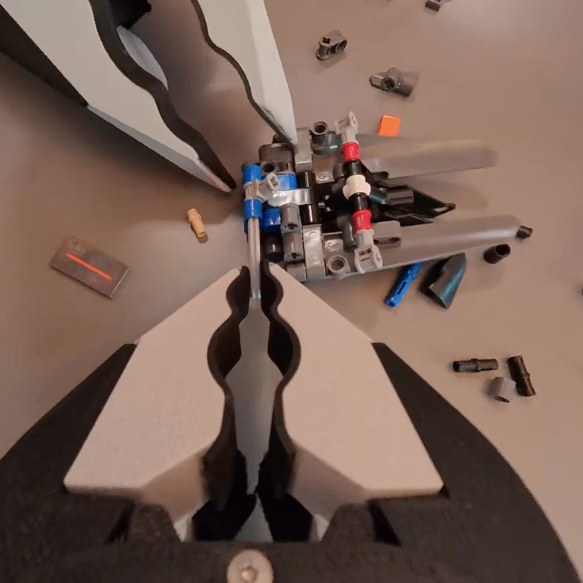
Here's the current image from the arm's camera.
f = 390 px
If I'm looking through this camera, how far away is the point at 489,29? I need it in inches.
The camera is 8.9 in from the point at 489,29.

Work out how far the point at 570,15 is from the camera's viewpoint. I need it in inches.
The point at 570,15 sits about 9.1 in away.

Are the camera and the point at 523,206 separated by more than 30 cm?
Nope.

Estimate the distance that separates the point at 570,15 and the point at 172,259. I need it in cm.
Looks like 24.9 cm.

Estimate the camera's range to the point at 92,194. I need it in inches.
I'd estimate 6.9 in.

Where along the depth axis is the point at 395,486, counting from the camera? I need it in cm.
6.5 cm from the camera.

